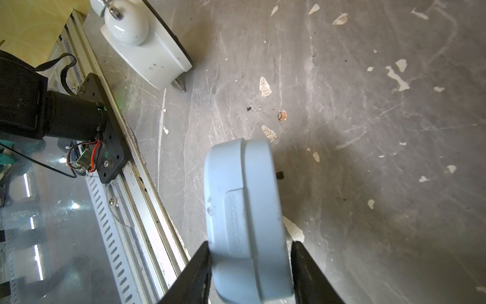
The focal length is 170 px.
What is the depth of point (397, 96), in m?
0.138
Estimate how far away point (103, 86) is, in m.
0.313
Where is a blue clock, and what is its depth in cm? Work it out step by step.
Position in the image: (244, 200)
Edge pixels: (206, 226), (281, 217)
Size in the image = √((281 - 206)² + (226 - 217)²) = 76 px
Physical size ≈ 3.7 cm
Distance from the camera = focal length · physical size / size in the image = 170 · 3.7 / 76 = 8.3 cm
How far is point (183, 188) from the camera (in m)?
0.217
